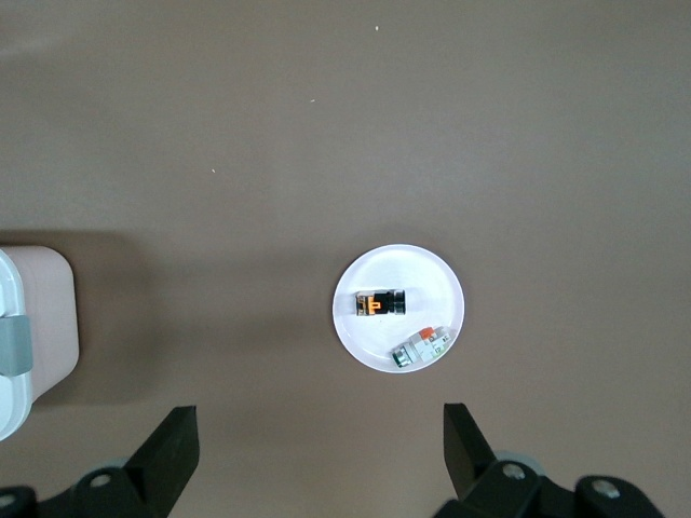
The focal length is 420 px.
The gripper's remaining advance to be level with the white plate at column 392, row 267 is 0.428 m.
To grasp the white plate, the jaws have to slide right.
